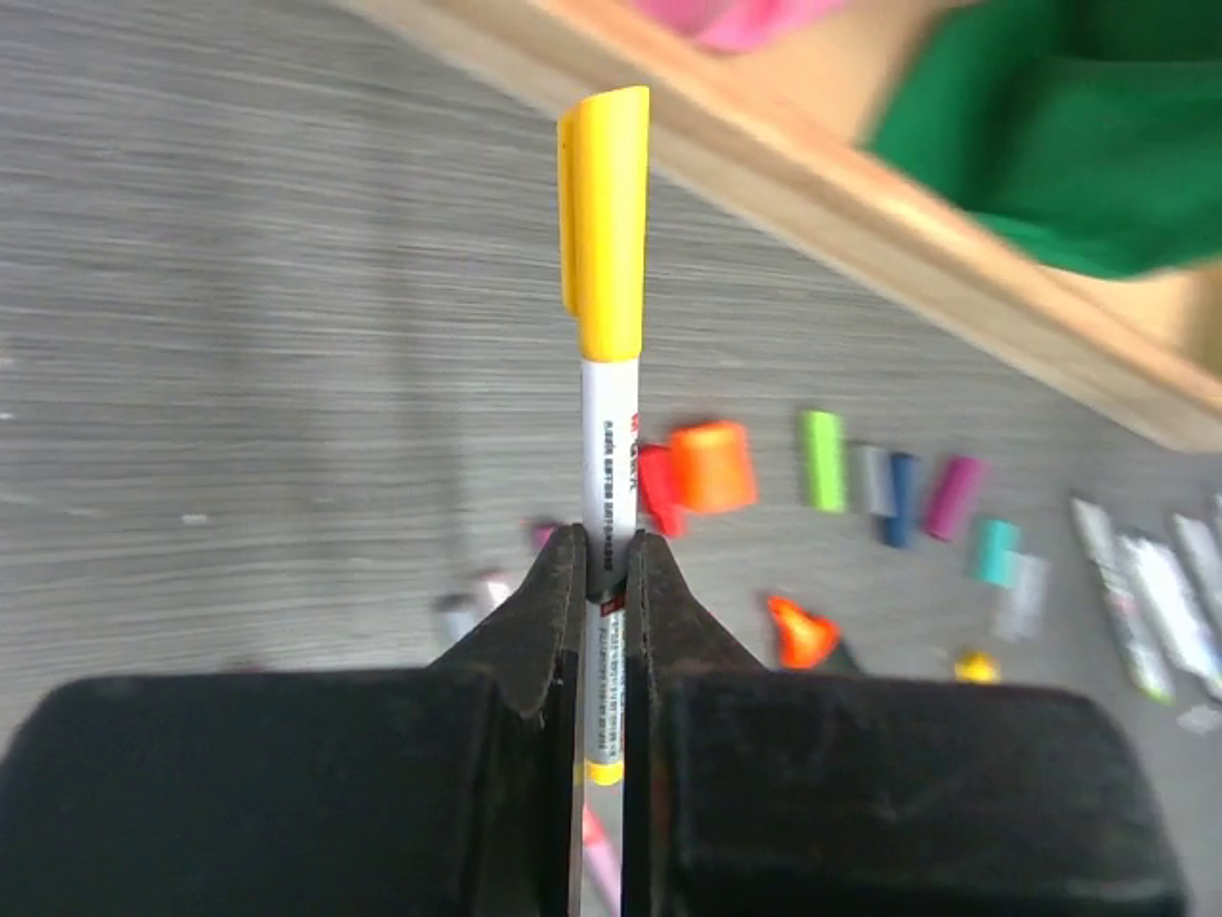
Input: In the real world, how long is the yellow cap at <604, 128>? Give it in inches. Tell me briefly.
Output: In real life, the yellow cap at <604, 128> is about 1.5 in long.
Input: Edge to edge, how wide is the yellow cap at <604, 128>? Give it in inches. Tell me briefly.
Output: Measured across, the yellow cap at <604, 128> comes to 0.5 in.
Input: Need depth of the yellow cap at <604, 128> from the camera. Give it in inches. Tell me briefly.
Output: From where the picture was taken, the yellow cap at <604, 128> is about 4.2 in away.
